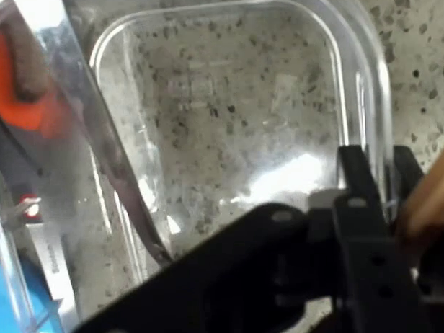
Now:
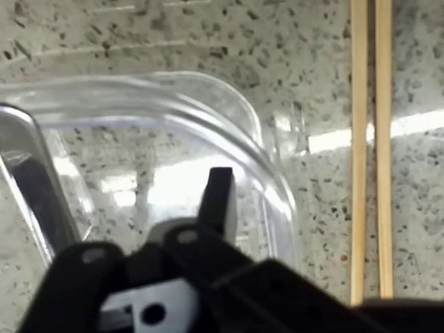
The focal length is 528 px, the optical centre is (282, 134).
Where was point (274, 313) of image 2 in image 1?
on the gripper
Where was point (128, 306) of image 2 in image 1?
on the gripper
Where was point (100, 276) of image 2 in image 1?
on the gripper
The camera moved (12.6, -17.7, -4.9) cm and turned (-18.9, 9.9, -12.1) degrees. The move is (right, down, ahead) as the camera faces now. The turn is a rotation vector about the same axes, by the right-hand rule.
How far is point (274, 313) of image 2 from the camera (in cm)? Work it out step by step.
In image 1: it moves with the camera, so can't triangulate
Estimated depth: about 8.5 cm
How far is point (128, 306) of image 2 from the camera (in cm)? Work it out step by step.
In image 1: it moves with the camera, so can't triangulate
Estimated depth: about 11.0 cm
